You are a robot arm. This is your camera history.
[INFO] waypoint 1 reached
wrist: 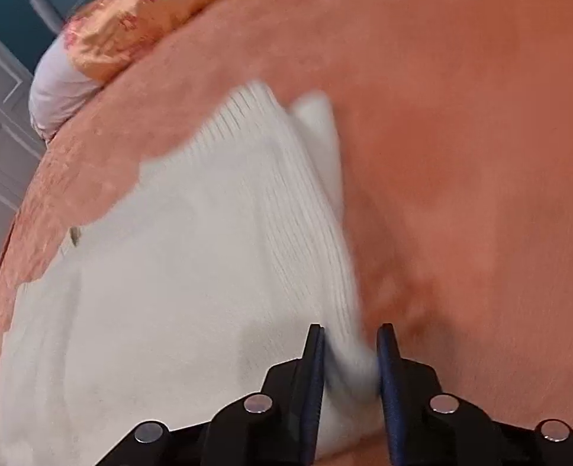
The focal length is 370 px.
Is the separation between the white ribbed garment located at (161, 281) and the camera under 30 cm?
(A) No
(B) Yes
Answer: (B) Yes
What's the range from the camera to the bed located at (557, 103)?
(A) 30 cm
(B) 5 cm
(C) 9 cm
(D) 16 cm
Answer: (D) 16 cm
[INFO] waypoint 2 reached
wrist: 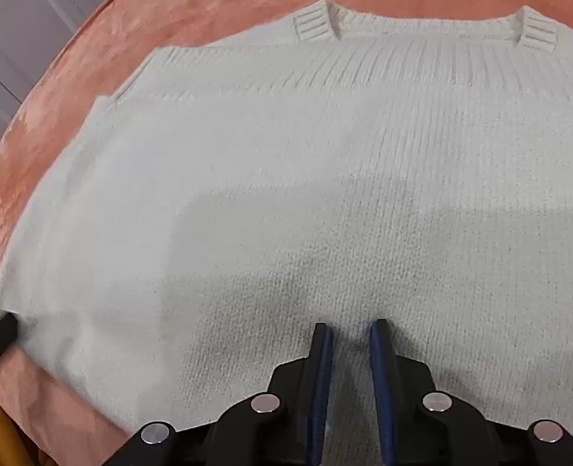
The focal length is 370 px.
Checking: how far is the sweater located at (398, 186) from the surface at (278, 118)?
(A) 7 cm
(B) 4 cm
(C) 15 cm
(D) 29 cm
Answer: (A) 7 cm
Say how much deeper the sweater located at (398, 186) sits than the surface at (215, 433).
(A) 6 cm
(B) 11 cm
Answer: (A) 6 cm
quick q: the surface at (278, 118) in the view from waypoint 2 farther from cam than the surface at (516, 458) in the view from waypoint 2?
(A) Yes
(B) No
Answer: (A) Yes
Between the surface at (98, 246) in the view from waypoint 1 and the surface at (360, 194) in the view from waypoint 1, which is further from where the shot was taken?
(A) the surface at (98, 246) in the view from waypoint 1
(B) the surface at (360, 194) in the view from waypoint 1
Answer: (A) the surface at (98, 246) in the view from waypoint 1
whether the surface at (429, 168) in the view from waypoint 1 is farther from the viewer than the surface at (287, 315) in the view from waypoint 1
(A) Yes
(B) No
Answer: (A) Yes
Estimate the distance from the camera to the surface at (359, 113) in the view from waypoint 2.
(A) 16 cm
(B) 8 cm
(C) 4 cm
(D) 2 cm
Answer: (A) 16 cm
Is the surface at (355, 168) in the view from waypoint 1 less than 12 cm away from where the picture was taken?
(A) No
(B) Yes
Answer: (A) No
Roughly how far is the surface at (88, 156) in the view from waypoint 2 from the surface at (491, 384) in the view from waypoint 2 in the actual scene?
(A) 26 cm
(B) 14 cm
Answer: (A) 26 cm
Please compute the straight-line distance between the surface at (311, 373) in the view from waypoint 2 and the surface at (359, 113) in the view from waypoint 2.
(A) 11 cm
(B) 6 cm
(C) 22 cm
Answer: (A) 11 cm
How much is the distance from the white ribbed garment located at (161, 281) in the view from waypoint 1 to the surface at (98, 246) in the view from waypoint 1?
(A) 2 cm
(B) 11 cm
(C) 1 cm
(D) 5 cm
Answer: (B) 11 cm
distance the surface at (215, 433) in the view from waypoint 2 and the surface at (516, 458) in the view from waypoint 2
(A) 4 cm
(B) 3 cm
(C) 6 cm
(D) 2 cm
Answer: (C) 6 cm
